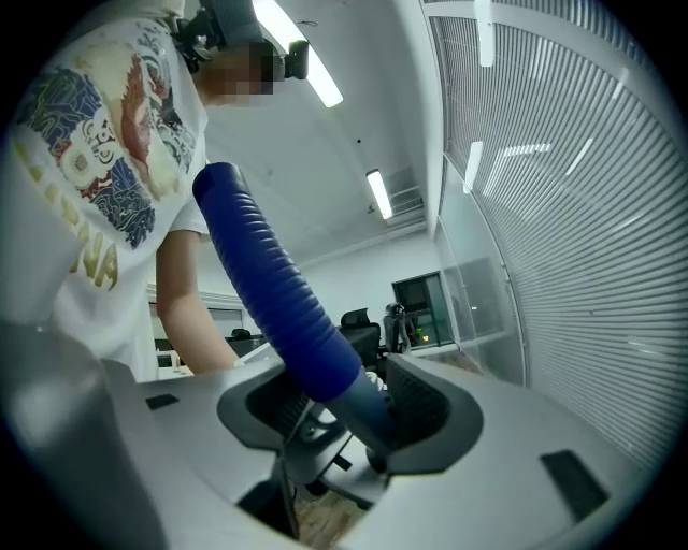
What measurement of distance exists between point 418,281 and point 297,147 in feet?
12.64

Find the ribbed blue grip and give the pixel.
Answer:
[273, 289]

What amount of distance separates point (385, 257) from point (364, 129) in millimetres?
2873

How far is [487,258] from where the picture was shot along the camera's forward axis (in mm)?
1192

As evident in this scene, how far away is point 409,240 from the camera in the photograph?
12.796 ft

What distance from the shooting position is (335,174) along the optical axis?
2827mm

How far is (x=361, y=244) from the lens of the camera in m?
4.20

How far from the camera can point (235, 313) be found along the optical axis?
14.650 ft

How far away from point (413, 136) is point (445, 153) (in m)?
1.02

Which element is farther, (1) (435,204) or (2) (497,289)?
(1) (435,204)

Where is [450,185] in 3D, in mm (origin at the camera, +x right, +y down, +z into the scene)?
(1173, -994, 1500)

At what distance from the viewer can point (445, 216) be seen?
2.08 meters

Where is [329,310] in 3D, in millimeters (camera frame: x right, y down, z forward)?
(-496, 1085, 4551)

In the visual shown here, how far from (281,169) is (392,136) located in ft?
6.70

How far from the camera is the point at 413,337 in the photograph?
148.00 inches

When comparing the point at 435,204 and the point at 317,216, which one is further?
the point at 317,216

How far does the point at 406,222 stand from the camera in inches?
147.66

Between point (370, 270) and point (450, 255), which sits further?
point (370, 270)
